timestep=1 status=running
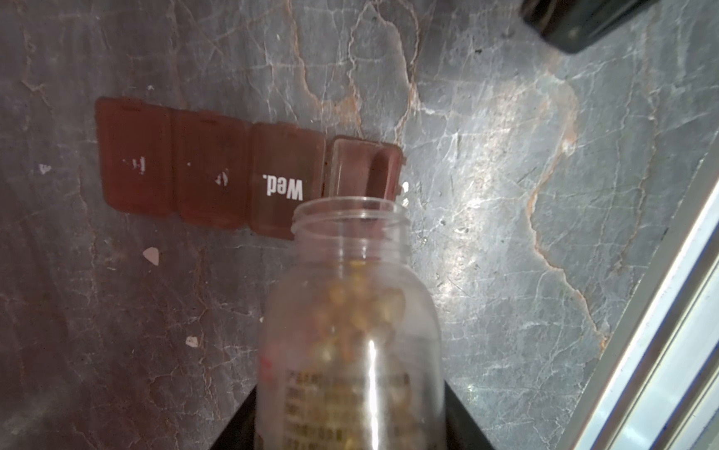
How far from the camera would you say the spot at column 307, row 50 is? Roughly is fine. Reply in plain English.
The depth of the spot at column 307, row 50 is 4 in.
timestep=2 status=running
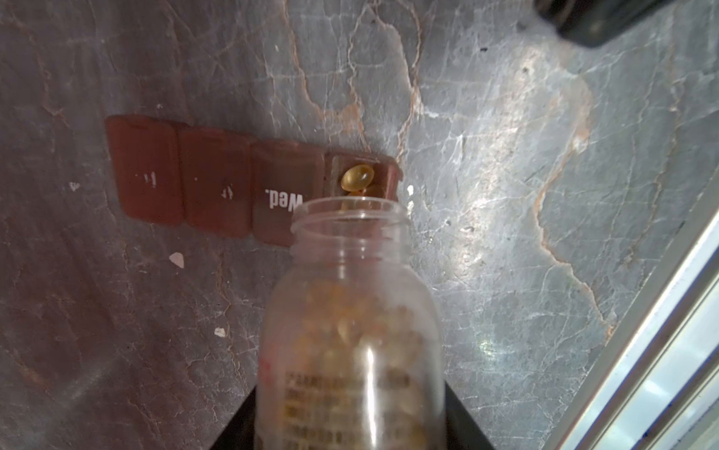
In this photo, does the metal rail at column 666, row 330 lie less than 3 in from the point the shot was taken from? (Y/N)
N
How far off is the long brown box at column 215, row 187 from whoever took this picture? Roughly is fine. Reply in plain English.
Seen from the camera, the long brown box at column 215, row 187 lies at a depth of 4 in.
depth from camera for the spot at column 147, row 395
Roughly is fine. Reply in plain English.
The spot at column 147, row 395 appears at a camera distance of 8 in.
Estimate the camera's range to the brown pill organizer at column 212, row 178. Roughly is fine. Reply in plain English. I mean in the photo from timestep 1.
The distance from the camera to the brown pill organizer at column 212, row 178 is 4 in.
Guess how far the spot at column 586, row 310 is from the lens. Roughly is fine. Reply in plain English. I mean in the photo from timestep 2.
Along the camera's viewing axis, the spot at column 586, row 310 is 6 in out.
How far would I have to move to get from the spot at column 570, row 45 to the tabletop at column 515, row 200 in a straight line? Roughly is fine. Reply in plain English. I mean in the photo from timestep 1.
The straight-line distance between the spot at column 570, row 45 and the tabletop at column 515, row 200 is 3 in.
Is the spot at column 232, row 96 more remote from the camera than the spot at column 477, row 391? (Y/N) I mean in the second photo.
N
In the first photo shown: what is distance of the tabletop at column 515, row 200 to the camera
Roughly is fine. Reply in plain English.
The image puts the tabletop at column 515, row 200 at a depth of 5 in.
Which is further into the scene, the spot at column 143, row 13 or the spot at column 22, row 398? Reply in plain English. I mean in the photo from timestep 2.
Checking the spot at column 143, row 13 against the spot at column 22, row 398, the farther from the camera turns out to be the spot at column 22, row 398.
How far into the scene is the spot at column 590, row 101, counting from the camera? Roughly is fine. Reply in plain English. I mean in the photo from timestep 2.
The camera's distance to the spot at column 590, row 101 comes out to 4 in.
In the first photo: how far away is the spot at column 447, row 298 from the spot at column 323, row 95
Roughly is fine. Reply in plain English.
distance from the spot at column 323, row 95 to the spot at column 447, row 298 is roughly 4 in
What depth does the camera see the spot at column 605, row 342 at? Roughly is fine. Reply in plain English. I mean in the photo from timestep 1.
The depth at the spot at column 605, row 342 is 6 in.
